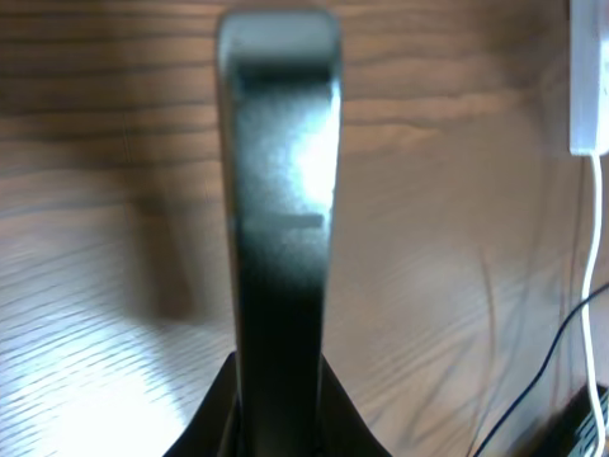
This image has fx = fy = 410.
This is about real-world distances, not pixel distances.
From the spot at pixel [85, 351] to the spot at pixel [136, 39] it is 13 cm.
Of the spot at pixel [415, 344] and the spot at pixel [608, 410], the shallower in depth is the spot at pixel [415, 344].
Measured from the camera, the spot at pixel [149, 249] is 18 cm away.
